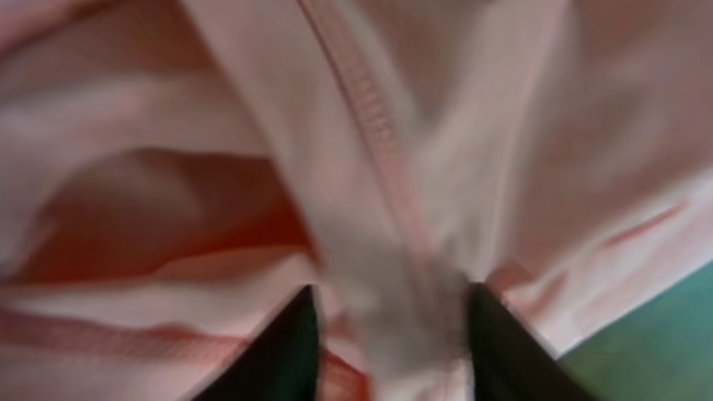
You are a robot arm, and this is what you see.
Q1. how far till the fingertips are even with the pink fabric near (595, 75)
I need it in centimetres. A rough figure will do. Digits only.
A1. 5

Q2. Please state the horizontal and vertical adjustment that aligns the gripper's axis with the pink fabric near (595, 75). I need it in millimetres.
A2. 56 to the right / 32 up

